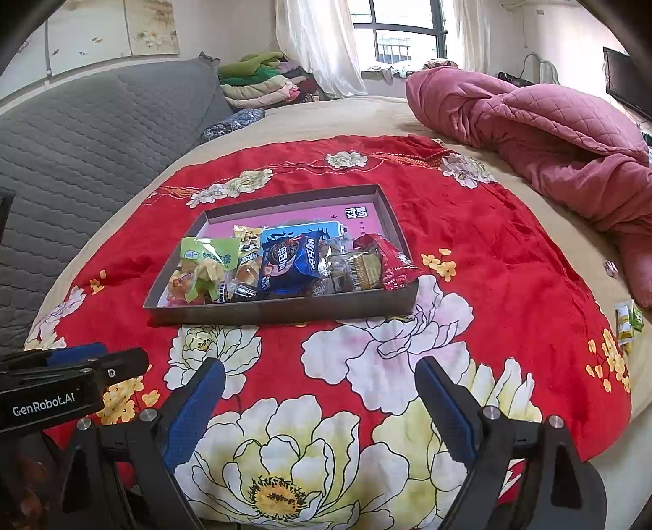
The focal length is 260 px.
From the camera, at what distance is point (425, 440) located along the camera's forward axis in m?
0.14

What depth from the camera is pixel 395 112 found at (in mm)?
1053

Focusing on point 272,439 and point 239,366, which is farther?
point 239,366

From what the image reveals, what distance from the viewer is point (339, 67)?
2051mm

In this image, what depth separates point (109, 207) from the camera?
607 millimetres

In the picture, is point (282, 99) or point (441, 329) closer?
point (441, 329)

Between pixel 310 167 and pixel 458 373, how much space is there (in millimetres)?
490

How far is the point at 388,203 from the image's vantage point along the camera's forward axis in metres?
0.34

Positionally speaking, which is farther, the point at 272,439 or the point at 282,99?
the point at 282,99

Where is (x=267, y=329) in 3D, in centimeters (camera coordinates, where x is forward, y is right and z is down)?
(24.1, -5.7, 6.2)

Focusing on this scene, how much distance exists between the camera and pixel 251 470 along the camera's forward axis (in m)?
0.14

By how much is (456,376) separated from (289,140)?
2.669ft

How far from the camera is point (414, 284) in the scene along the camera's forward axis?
0.723 feet

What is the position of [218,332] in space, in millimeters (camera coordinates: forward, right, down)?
(243, -110, 68)

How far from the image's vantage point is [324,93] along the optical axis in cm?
220.3

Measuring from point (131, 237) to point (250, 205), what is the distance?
0.30 metres

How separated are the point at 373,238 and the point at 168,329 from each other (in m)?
0.25

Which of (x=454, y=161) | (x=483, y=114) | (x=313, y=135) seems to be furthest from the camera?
(x=313, y=135)

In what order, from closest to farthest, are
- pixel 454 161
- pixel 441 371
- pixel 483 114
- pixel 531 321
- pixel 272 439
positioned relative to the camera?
1. pixel 441 371
2. pixel 272 439
3. pixel 531 321
4. pixel 454 161
5. pixel 483 114

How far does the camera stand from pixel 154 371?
0.679ft

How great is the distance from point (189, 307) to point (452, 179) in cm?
49.7

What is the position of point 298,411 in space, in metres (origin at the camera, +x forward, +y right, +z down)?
(0.174, -0.021, 0.111)

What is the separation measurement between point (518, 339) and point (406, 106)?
1392 mm
